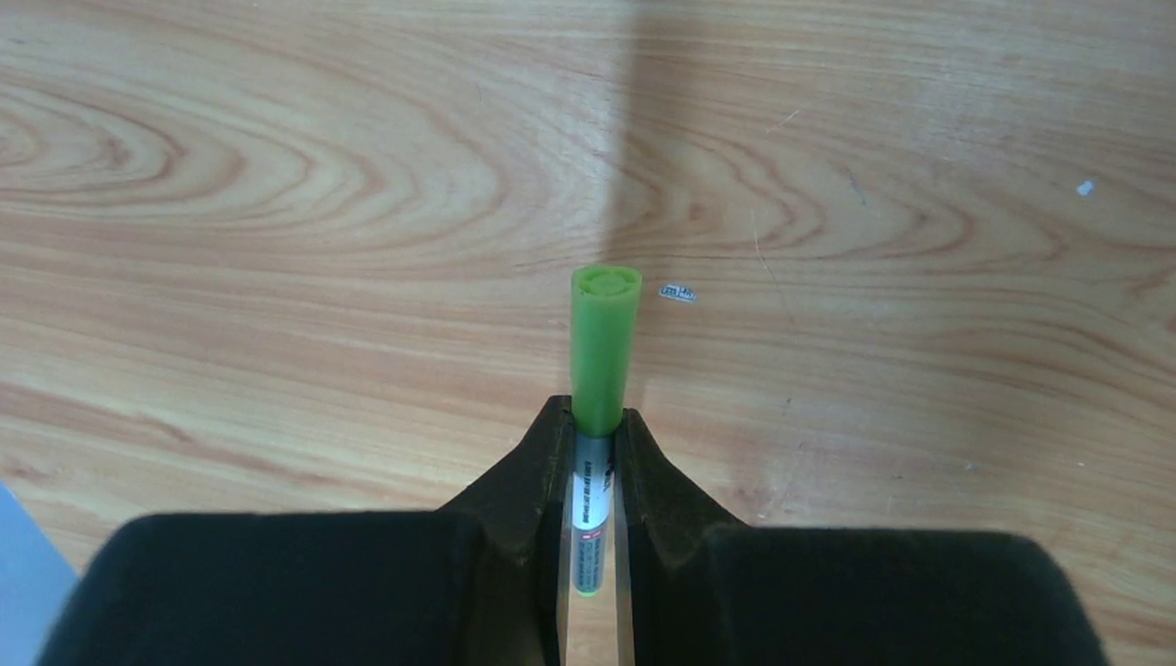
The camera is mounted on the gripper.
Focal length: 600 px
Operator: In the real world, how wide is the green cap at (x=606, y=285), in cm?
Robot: 1.1 cm.
